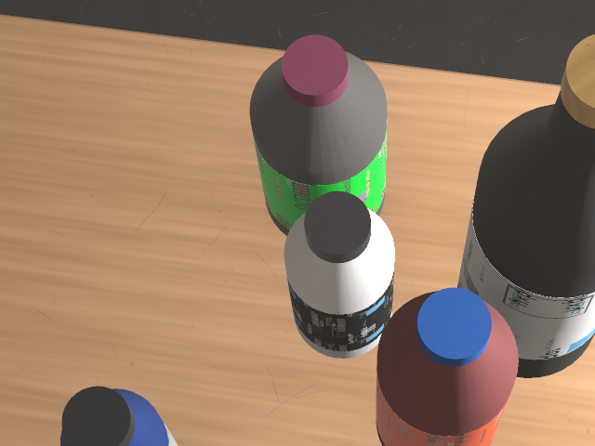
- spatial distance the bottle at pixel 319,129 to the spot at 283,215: 10.4 centimetres
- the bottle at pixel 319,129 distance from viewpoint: 70.9 centimetres
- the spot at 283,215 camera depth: 80.4 centimetres
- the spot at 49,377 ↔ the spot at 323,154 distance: 20.9 centimetres
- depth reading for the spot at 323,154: 71.9 centimetres
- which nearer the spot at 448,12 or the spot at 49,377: the spot at 49,377
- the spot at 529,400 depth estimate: 80.1 centimetres
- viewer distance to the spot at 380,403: 71.5 centimetres
